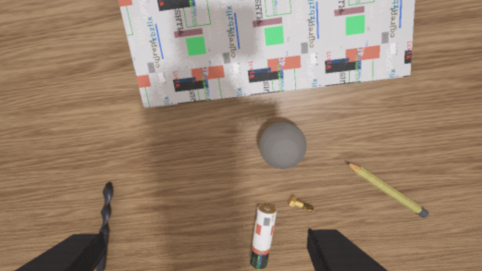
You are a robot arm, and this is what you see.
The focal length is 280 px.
To center the book at 263,3 on the tool axis, the gripper moves 29 millimetres to the right and 89 millimetres up.
The TCP must translate sideways to align with the pencil at 389,190, by 150 millimetres to the right.
Seen from the wrist camera, the bolt at 300,204 is offset from the fingertips by 69 millimetres to the right.
In the photo, the ball at 282,145 is found to the right of the gripper.
Compared with the fingertips, the drill bit at 105,225 sits off to the side by 124 millimetres to the left.
With respect to the gripper tips, the lateral displacement of the battery at 263,236 is 33 millimetres to the right.
